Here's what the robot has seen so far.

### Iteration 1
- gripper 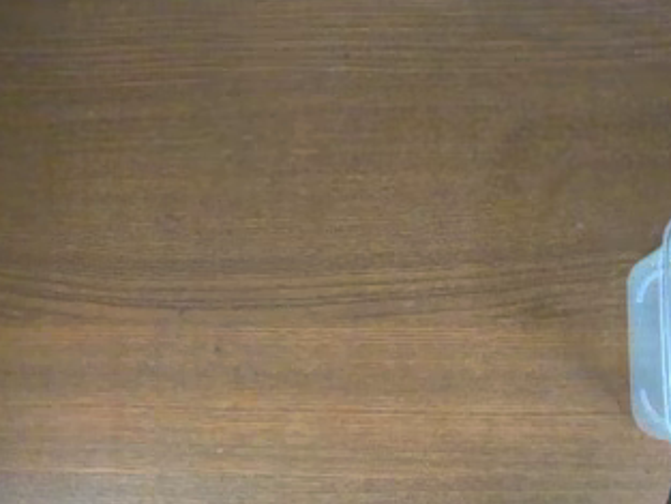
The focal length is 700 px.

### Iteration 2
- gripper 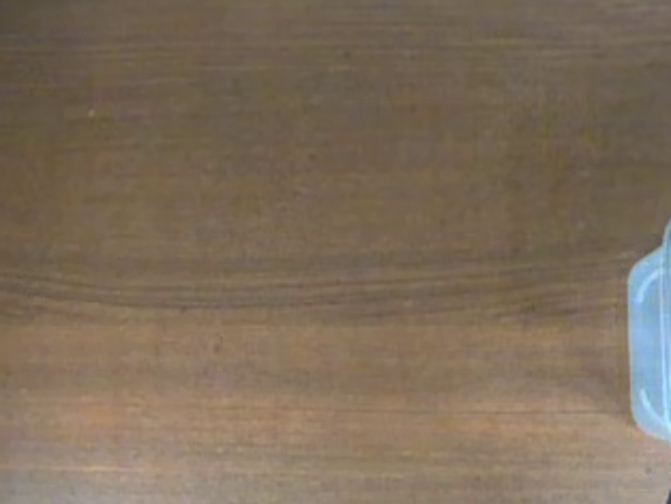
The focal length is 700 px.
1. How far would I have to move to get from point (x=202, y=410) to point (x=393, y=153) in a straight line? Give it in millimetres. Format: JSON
{"answer_mm": 216}
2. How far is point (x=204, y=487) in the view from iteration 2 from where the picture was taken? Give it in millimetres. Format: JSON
{"answer_mm": 447}
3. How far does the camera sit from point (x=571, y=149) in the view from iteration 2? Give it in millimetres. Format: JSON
{"answer_mm": 471}
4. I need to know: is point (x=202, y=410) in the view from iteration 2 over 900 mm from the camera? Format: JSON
{"answer": false}
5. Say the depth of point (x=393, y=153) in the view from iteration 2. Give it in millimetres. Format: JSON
{"answer_mm": 481}
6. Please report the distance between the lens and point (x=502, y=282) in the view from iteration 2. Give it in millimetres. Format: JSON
{"answer_mm": 458}
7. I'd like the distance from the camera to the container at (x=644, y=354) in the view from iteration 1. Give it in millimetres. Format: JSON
{"answer_mm": 441}
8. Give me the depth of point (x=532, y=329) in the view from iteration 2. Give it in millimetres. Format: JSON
{"answer_mm": 450}
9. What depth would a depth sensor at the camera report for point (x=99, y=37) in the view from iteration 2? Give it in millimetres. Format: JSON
{"answer_mm": 517}
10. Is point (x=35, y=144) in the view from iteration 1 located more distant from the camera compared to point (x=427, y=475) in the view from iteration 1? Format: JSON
{"answer": true}
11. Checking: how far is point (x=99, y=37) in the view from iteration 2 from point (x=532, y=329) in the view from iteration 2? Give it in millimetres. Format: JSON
{"answer_mm": 373}
